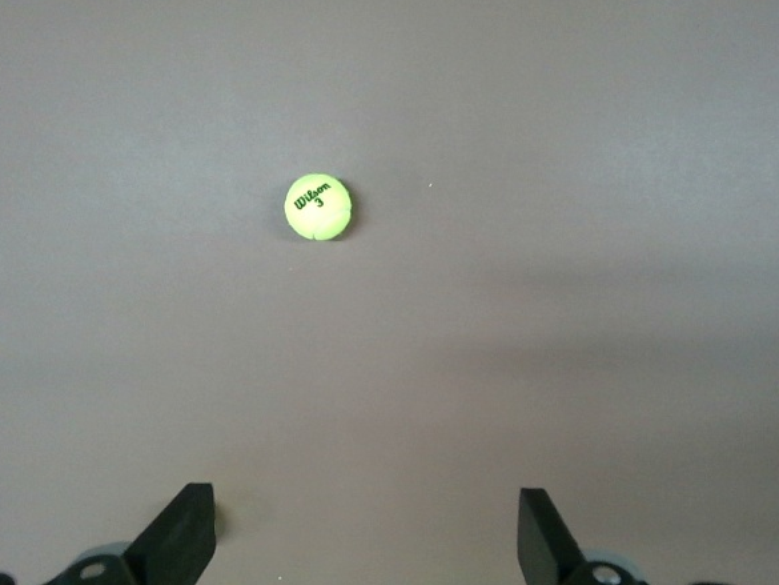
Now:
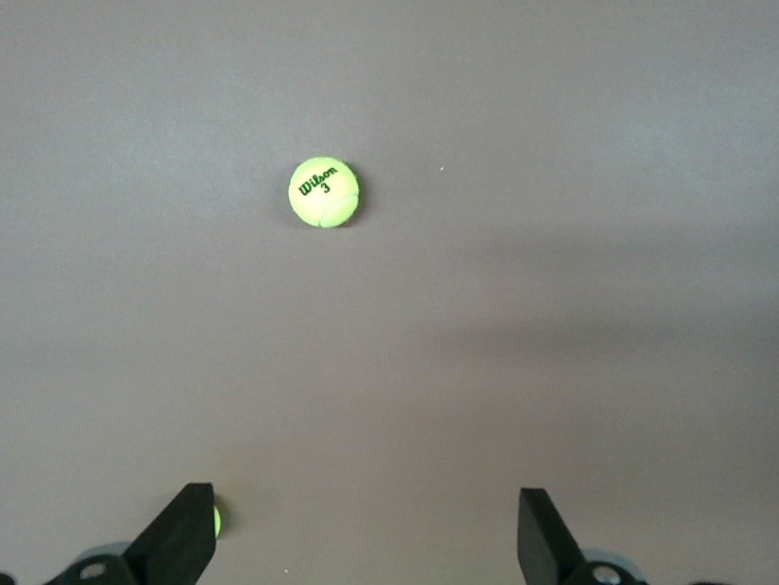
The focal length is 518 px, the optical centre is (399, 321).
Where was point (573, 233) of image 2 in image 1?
[556, 246]
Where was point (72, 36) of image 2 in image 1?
[83, 62]
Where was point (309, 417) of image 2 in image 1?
[304, 424]
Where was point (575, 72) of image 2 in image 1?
[556, 94]
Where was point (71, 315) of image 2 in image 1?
[75, 324]
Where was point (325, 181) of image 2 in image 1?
[319, 196]
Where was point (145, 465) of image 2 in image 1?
[144, 472]
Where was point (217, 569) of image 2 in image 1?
[213, 576]
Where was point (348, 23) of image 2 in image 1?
[341, 49]
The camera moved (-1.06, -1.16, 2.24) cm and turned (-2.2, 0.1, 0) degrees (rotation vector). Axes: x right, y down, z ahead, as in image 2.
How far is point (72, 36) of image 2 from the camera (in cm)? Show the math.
Match in image 1: (83, 62)
Lens distortion: small
Corrected for the turn = (83, 62) rotated by (2.2, -0.1, 0) degrees = (75, 36)
Shift in x = 75 - 72 = 3 px, too small to triangulate
Depth by eye ≈ 51.4 cm
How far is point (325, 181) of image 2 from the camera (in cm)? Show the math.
Match in image 1: (319, 196)
Lens distortion: small
Corrected for the turn = (319, 196) rotated by (2.2, -0.1, 0) degrees = (317, 175)
Shift in x = 317 - 325 = -8 px, too small to triangulate
Depth by eye ≈ 48.6 cm
